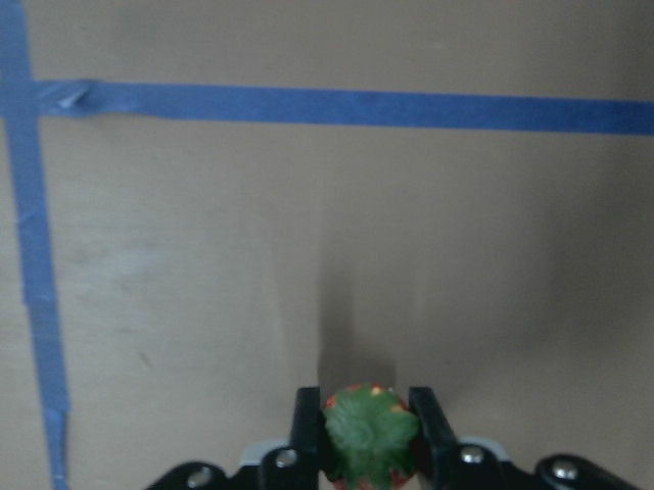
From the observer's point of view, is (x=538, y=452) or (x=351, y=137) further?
(x=538, y=452)

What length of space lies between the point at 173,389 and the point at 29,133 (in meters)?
0.093

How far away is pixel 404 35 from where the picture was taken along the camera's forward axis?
0.138m

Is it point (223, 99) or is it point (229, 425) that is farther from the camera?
point (229, 425)

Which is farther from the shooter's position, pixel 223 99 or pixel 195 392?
pixel 195 392

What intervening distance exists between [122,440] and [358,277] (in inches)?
3.97

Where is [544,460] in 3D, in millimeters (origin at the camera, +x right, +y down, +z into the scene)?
(50, 50, 109)

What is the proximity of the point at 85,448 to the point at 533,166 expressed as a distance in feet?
0.585

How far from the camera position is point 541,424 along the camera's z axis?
0.168 meters

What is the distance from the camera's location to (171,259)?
15.2 cm

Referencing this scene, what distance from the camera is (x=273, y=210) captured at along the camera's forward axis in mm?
149

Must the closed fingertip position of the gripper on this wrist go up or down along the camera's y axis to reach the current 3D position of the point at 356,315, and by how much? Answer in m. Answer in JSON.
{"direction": "up", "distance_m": 0.035}

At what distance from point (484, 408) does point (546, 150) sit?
0.090 meters

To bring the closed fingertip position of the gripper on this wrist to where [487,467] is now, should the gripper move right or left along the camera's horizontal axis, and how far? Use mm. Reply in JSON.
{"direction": "right", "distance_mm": 24}

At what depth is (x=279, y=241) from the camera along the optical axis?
5.95 inches

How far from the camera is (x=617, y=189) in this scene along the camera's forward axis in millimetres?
150

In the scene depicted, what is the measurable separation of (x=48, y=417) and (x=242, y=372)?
0.069 meters

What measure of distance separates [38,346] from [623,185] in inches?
7.76

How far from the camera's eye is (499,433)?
16.8cm

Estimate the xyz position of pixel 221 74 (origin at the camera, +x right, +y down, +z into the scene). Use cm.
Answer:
(-3.1, -5.1, 13.9)

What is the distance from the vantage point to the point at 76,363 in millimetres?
159

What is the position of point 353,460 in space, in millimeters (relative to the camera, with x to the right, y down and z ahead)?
(7, 58, 128)

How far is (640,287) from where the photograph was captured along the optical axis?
6.19 inches

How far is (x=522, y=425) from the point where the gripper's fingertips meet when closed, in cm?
5.7

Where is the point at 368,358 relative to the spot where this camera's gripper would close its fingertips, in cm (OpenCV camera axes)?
(0.1, -2.0, 0.1)
